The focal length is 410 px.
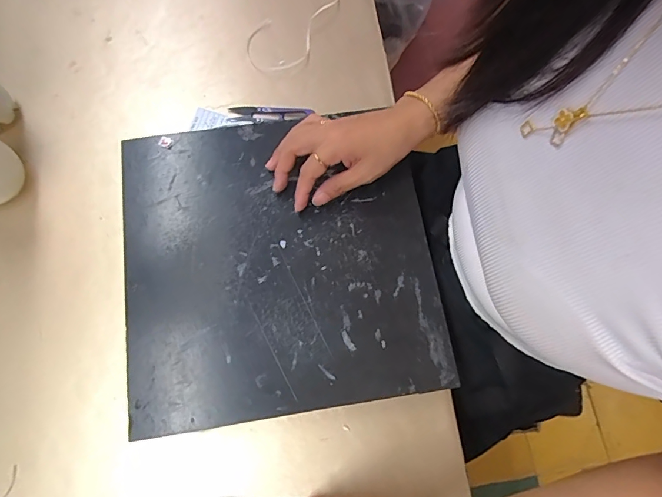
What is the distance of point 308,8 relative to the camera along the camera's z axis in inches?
20.42

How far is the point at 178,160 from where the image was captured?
0.43 m

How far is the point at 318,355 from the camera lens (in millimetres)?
382

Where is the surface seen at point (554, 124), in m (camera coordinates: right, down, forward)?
(0.127, -0.070, 0.230)

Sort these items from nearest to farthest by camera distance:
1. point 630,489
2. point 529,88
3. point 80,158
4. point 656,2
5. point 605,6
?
point 656,2, point 605,6, point 529,88, point 630,489, point 80,158

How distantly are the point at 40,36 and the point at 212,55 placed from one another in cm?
20.4

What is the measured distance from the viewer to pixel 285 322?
0.39 meters

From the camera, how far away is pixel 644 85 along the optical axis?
187mm

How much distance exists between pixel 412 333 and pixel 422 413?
75 millimetres

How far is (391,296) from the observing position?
0.40m

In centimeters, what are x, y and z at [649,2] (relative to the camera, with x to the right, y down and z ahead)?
(14.5, -11.2, 18.5)

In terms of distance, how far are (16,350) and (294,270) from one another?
0.29 m

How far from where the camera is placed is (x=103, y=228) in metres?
0.43

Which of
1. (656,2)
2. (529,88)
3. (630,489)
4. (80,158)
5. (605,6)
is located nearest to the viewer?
(656,2)

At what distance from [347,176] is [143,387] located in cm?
27.1

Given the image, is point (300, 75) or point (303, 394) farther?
point (300, 75)

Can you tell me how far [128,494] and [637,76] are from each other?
47.7cm

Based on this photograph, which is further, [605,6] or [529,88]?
[529,88]

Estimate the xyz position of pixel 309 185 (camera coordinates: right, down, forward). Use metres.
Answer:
(-0.020, -0.061, 0.393)

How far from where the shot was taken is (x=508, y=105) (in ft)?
0.84

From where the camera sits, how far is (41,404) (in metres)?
0.39

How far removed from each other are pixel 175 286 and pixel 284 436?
0.581ft

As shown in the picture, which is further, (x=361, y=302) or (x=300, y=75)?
(x=300, y=75)
